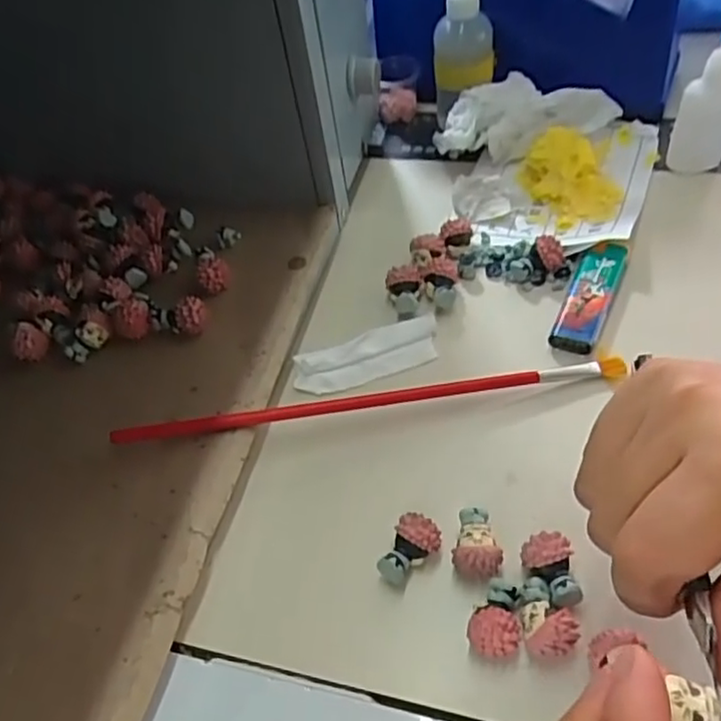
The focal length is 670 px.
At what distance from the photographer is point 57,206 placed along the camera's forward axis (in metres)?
0.443

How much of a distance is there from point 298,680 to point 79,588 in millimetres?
101

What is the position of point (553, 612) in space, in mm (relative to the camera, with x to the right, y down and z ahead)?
(72, 94, 243)

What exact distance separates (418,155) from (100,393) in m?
0.274

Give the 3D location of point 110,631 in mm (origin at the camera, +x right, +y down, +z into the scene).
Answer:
(-100, 109, 263)

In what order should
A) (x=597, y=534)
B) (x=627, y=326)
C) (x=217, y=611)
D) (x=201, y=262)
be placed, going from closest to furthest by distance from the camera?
(x=597, y=534)
(x=217, y=611)
(x=627, y=326)
(x=201, y=262)

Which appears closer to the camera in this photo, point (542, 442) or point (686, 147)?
point (542, 442)

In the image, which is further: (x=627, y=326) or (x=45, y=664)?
(x=627, y=326)

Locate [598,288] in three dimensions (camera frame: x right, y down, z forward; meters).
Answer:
(0.125, -0.037, 0.355)

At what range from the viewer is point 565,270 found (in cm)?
37.8

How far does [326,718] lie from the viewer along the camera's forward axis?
0.246 m

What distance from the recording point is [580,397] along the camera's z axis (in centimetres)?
32.5

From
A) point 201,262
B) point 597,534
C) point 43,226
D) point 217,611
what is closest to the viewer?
point 597,534

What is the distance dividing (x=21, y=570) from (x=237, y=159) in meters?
0.261

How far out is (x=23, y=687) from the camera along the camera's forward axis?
0.828 feet

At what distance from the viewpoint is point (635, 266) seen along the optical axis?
0.367 meters

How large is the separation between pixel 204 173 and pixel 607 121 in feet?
0.866

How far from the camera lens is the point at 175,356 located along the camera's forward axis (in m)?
0.357

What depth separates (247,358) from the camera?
0.349m

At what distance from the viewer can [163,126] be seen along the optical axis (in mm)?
422

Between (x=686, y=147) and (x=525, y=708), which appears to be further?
(x=686, y=147)

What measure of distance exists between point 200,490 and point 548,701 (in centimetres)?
16.7

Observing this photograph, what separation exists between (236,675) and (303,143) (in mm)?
281
